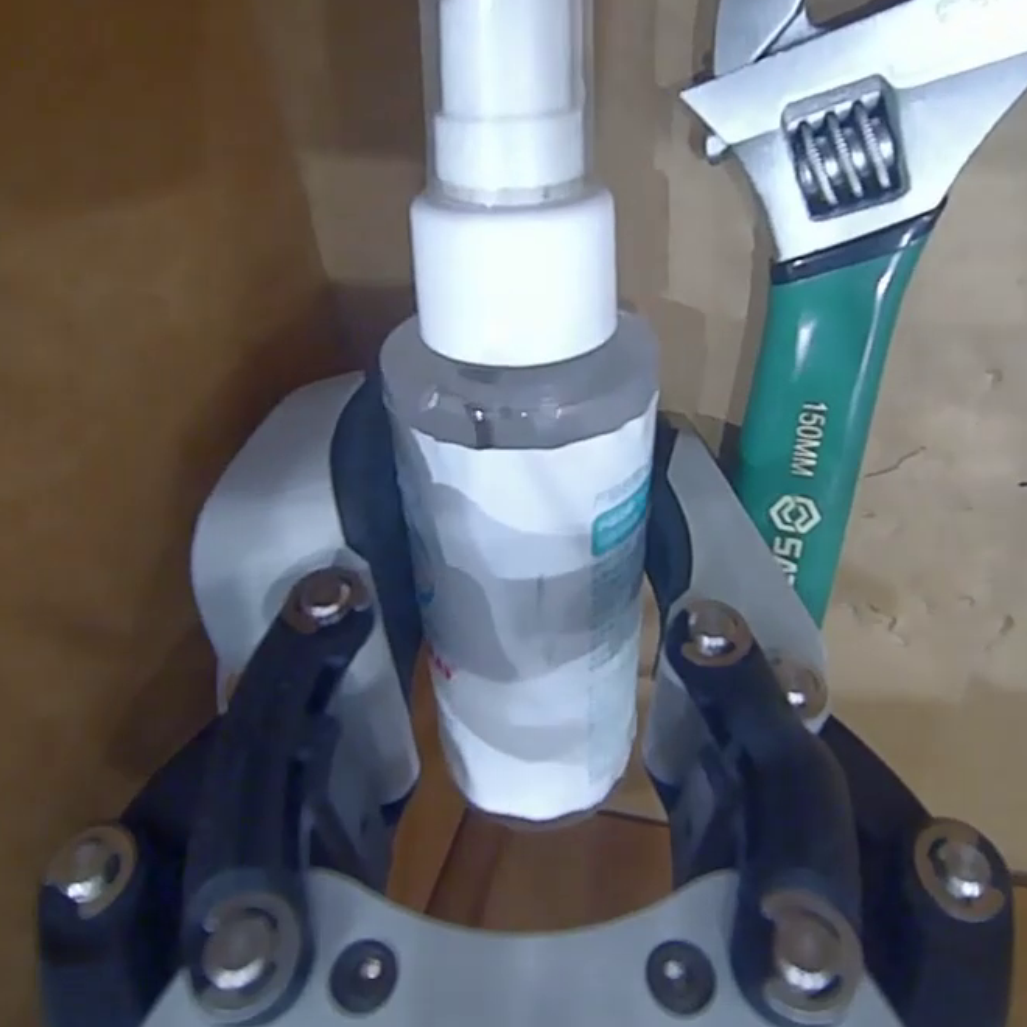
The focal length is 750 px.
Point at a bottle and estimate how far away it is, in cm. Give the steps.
Position in the image: (520, 377)
Endpoints: (382, 365), (657, 384)
Apparent span = √((657 - 382)² + (384 - 365)²) = 276 px
Real span ≈ 3.9 cm
Depth = focal length · real span / apparent span = 750 · 3.9 / 276 = 10.6 cm
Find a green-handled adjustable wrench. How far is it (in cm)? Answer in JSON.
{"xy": [851, 126], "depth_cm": 9.6}
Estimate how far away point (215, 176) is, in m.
0.113
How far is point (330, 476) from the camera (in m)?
0.107
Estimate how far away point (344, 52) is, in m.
0.116
